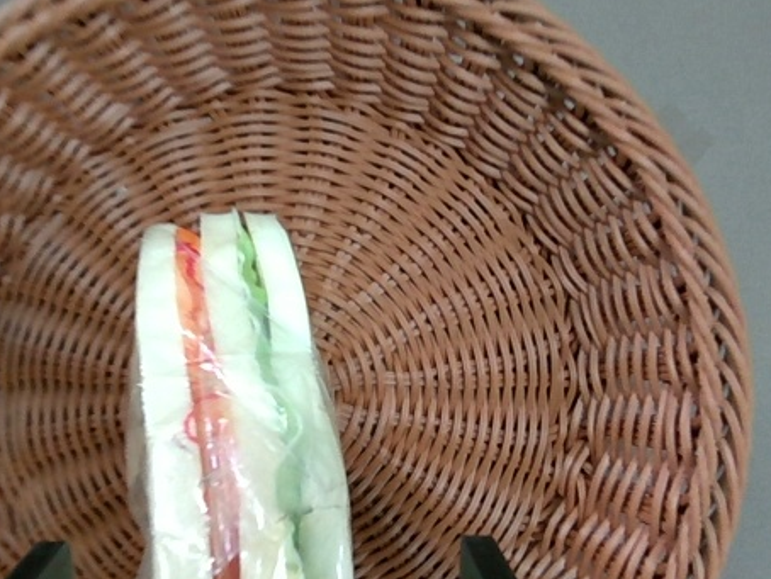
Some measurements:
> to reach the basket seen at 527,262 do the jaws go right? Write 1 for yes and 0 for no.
1
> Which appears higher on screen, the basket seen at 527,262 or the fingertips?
The basket seen at 527,262
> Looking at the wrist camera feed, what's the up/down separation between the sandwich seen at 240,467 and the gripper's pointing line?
Up 0.014 meters
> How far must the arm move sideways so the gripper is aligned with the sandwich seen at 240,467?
Left 0.005 meters
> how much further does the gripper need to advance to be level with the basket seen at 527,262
~0.090 meters
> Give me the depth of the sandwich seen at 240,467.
~0.158 meters
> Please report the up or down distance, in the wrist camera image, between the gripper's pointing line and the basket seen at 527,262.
Up 0.055 meters
